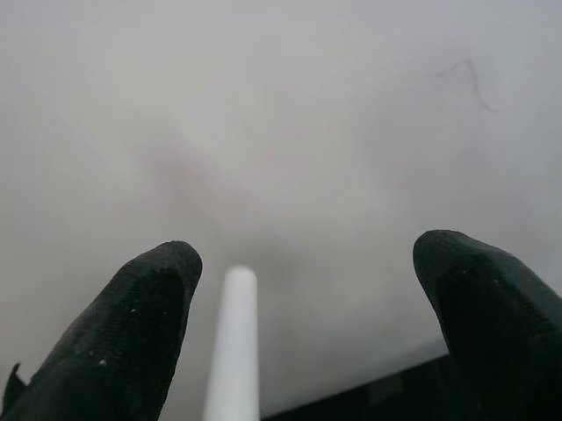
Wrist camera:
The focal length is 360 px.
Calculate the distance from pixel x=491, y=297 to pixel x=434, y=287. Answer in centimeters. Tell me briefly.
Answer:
I'd say 2.1 centimeters.
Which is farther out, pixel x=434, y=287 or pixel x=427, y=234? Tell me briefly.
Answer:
Pixel x=427, y=234.
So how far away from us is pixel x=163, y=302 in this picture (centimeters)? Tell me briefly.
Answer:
Approximately 7.6 centimeters.
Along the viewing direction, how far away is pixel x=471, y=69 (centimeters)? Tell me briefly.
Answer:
The depth is 41.1 centimeters.
